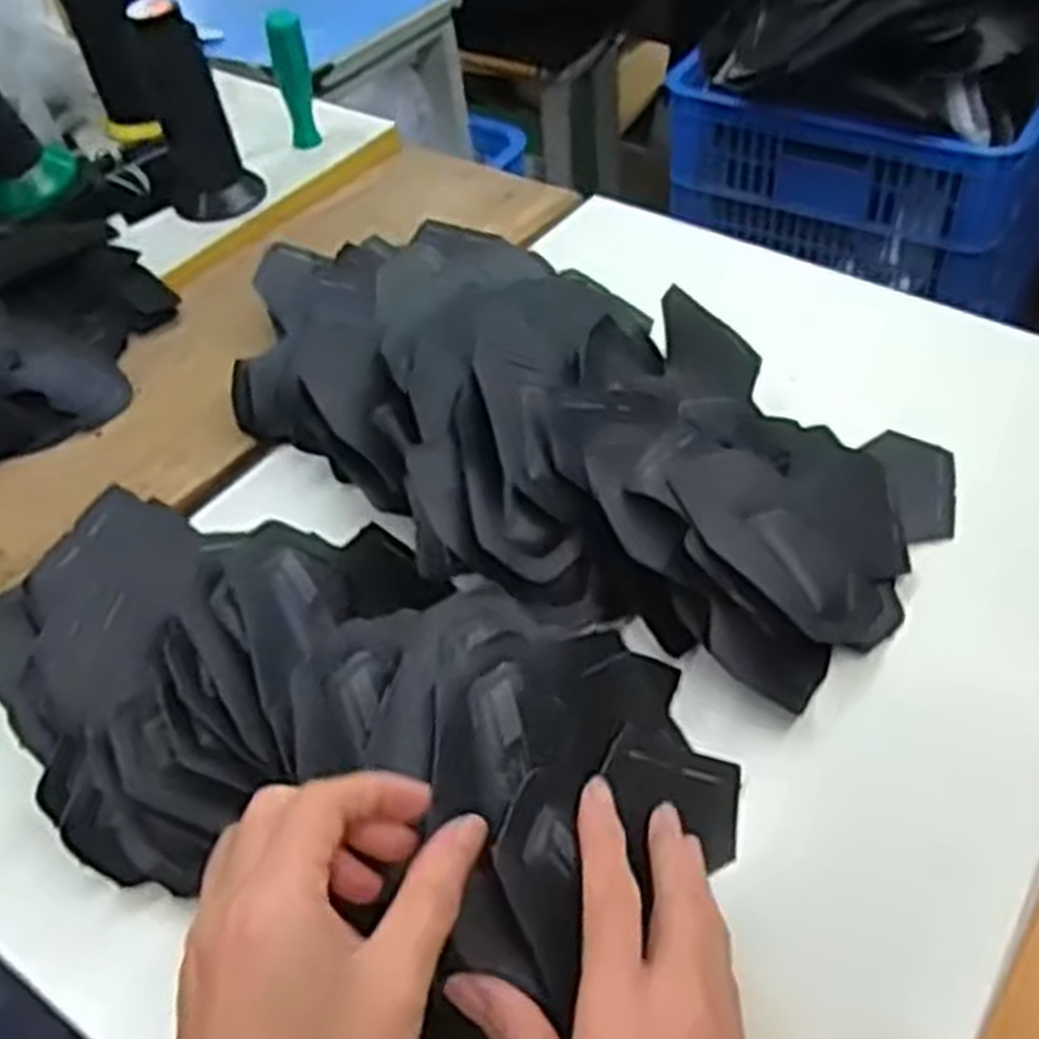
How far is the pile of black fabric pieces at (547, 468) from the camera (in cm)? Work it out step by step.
Edges: (258, 269), (954, 531)
Actual span: about 35.3 cm
Span in pixels = sqrt((954 - 258)^2 + (531 - 269)^2) = 744 px
Focal length: about 1070 px
Depth = focal length * actual span / span in pixels = 1070 * 35.3 / 744 = 50.8 cm
